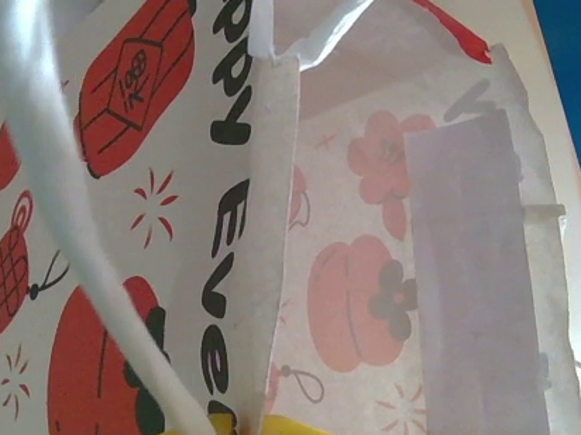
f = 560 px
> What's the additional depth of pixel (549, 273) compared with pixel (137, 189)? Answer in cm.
6.6 cm.
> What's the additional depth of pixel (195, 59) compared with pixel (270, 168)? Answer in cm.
2.9 cm.
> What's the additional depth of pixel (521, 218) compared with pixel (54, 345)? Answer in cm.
5.3 cm.
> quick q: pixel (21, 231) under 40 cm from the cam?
Yes.
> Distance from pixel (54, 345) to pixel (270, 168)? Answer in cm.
9.7 cm.
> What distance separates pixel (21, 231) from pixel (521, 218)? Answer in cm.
17.9 cm.
